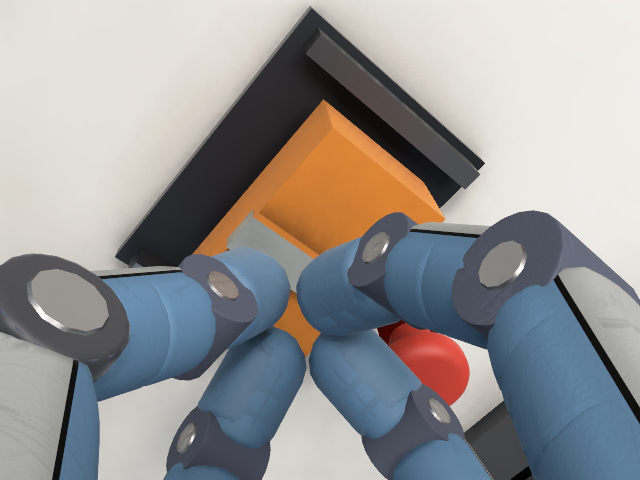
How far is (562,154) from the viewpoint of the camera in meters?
0.22

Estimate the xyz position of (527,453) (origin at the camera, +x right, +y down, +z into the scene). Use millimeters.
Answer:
(22, 22, 63)

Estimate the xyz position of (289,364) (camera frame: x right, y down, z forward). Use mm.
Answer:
(-7, 27, 130)

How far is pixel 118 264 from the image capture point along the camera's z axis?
0.23 m

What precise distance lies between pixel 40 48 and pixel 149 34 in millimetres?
34

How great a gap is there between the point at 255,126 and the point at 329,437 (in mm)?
154

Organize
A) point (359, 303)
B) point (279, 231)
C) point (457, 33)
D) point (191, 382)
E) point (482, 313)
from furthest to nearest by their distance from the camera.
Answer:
point (191, 382)
point (457, 33)
point (279, 231)
point (359, 303)
point (482, 313)

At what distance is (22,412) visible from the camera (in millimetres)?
58

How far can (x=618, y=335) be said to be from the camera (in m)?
0.06

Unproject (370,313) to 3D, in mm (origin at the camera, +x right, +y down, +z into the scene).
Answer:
(9, 14, 113)

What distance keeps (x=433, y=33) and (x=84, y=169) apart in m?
0.12

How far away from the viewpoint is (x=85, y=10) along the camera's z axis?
7.19 inches

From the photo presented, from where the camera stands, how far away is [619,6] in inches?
7.71

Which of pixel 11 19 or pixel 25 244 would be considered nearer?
pixel 11 19

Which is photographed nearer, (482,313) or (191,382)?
(482,313)

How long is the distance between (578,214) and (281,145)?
11.8 cm

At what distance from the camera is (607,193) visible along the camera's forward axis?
22.9 cm

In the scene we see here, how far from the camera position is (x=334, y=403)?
5.25 inches

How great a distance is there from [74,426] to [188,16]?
0.15 metres

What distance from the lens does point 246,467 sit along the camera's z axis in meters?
0.12

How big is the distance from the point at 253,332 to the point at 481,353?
0.561 ft

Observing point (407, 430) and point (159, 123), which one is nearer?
point (407, 430)

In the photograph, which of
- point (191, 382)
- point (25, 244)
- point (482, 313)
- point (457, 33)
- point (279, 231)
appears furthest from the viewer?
point (191, 382)
